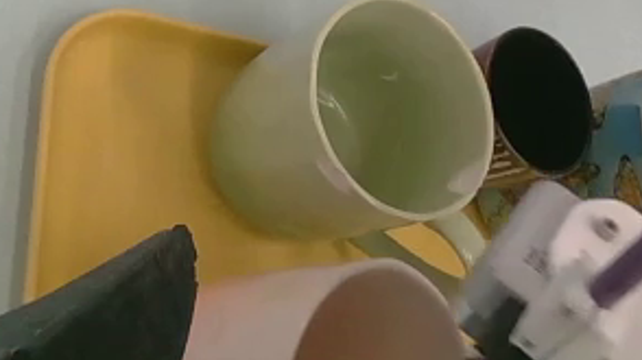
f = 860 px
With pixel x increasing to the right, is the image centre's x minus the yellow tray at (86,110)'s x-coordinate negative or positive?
Positive.
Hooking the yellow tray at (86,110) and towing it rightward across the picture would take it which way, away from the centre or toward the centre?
Toward the centre.
